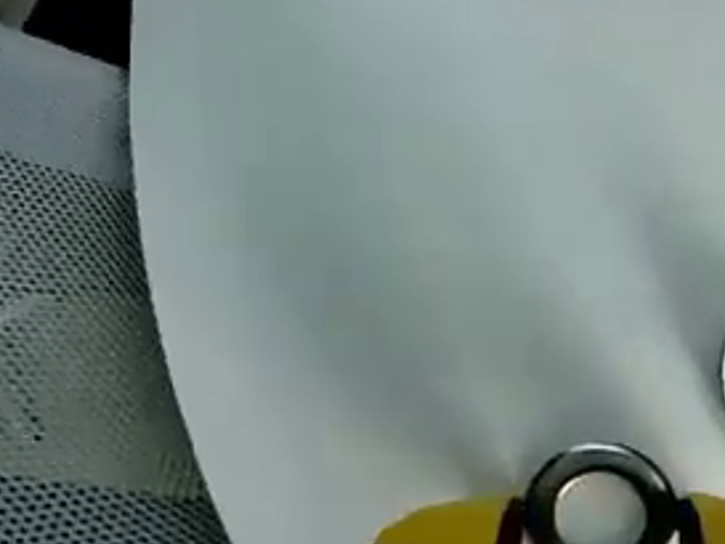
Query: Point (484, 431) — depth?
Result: approximately 13.4 centimetres
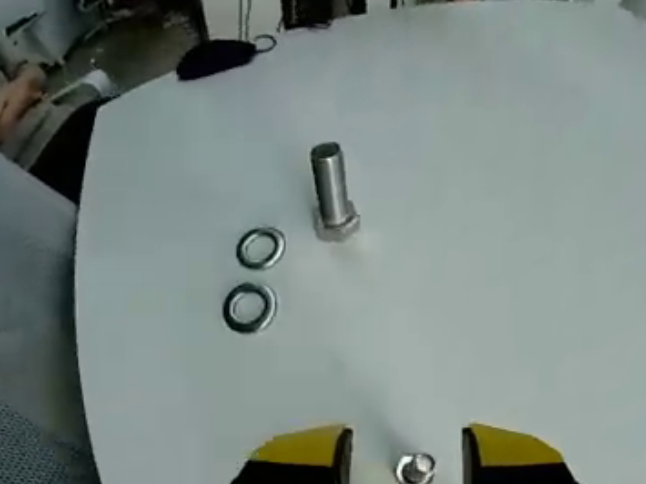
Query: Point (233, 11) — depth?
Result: approximately 172.9 centimetres
